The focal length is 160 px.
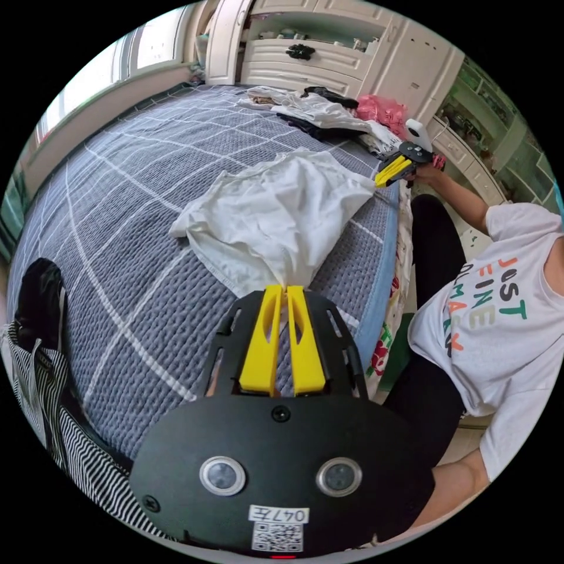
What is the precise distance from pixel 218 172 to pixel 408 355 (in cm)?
60.8

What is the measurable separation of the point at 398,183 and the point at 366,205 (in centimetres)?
29.9

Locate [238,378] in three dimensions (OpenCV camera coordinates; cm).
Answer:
(-2.0, 3.9, 6.2)

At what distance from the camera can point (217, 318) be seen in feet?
0.531

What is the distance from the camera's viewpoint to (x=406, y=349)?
356 mm

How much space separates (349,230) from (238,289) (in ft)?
0.645

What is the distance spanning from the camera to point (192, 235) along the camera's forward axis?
7.45 inches

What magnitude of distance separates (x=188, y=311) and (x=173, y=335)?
0.100 feet

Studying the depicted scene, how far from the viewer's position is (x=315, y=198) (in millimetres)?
244

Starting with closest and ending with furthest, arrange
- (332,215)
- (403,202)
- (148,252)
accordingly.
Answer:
(148,252) → (332,215) → (403,202)

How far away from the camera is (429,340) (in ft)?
0.880

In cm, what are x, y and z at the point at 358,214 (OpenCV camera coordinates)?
(13.9, -13.4, 27.5)

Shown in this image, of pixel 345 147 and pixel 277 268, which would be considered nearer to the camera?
pixel 277 268

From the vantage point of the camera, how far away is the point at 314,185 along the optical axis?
257 mm

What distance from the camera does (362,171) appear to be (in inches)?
14.42

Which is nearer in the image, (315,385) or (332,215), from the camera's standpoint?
(315,385)

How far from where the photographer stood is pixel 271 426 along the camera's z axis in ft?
0.136

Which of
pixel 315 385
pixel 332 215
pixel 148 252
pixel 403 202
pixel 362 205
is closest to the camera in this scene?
pixel 315 385

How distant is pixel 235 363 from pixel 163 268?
17.2 cm

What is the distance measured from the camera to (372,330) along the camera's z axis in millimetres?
185

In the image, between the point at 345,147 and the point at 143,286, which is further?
the point at 345,147

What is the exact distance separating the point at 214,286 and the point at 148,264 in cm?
9.9

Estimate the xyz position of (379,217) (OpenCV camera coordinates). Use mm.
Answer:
(195, -140, 289)
